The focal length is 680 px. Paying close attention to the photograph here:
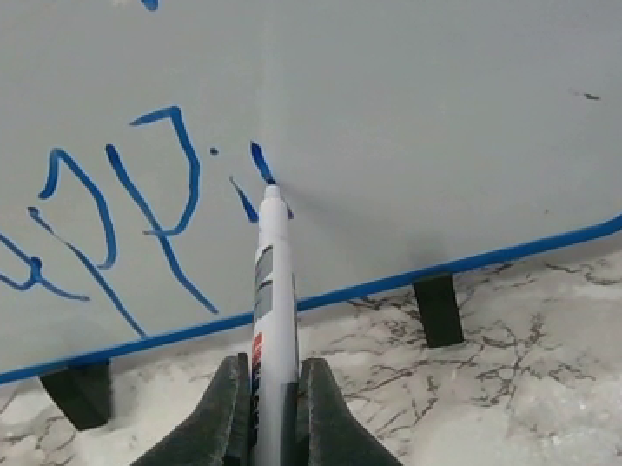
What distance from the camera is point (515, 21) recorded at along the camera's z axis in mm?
166

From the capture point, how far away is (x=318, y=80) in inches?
7.03

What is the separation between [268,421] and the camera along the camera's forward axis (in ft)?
0.391

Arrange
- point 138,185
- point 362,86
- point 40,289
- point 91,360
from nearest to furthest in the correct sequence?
1. point 362,86
2. point 138,185
3. point 40,289
4. point 91,360

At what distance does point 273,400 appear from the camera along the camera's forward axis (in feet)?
0.411

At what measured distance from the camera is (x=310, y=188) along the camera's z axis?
204mm

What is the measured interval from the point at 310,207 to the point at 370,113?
38 mm

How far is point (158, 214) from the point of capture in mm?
211

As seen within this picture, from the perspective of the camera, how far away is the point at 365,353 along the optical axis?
252 millimetres

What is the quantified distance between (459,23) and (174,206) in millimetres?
97

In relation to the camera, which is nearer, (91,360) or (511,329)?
(511,329)

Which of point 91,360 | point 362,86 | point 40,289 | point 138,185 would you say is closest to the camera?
point 362,86

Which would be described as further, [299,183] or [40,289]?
[40,289]

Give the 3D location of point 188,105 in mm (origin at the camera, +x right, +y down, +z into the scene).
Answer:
(-33, -34, 184)

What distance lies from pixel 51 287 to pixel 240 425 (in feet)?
0.492

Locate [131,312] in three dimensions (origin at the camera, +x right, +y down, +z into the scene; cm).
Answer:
(-6.4, 2.8, 24.2)

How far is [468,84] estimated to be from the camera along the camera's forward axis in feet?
0.586

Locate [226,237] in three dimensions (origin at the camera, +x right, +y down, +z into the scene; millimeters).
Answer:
(-27, 2, 218)

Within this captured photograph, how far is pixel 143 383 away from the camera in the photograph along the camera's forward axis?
0.273 m

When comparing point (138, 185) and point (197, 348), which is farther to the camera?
point (197, 348)

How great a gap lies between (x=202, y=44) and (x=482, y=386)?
5.81 inches

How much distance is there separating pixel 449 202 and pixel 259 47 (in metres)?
0.074
